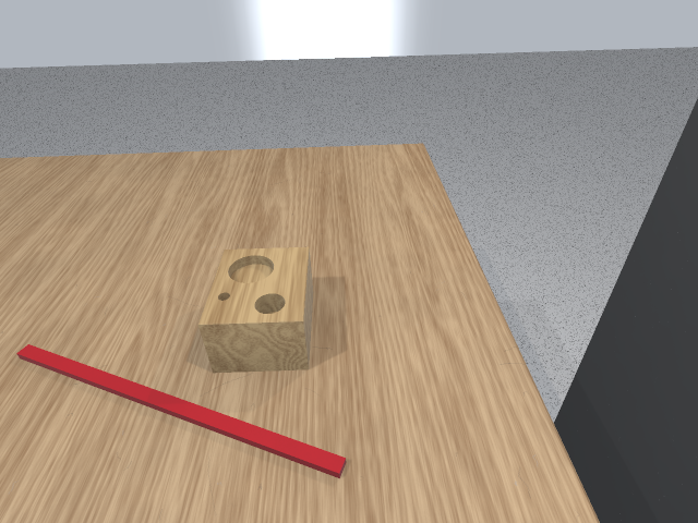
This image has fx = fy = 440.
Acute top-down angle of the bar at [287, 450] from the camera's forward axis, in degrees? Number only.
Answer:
68
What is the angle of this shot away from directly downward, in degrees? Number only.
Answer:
53
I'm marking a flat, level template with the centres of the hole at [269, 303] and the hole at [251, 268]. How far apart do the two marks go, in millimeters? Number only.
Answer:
38
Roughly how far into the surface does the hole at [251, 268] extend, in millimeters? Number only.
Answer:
7
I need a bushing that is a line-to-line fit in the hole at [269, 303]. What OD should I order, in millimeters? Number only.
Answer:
18
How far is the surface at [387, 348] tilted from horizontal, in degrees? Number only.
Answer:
0
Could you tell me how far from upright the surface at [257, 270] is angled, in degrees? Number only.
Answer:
90
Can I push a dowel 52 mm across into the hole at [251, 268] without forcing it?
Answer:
no
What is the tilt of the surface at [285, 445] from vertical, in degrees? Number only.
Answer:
90
